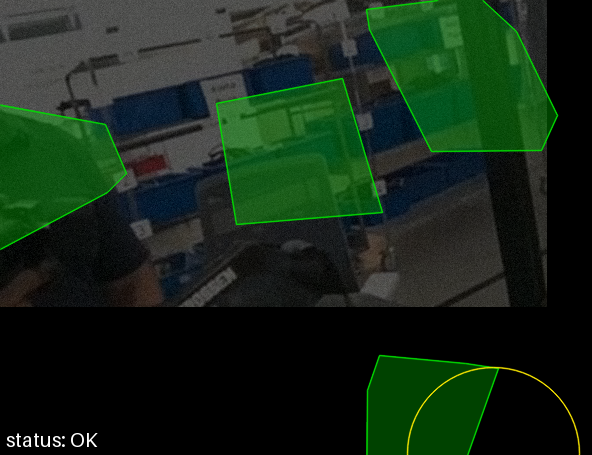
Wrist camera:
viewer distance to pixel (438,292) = 3.2 meters
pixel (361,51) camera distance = 3.8 meters
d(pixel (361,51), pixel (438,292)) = 1.6 meters
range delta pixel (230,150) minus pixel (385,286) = 1.9 meters
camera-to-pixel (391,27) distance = 3.9 meters
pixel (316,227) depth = 1.9 meters
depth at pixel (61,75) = 3.2 meters
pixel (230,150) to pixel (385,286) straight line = 2.0 meters
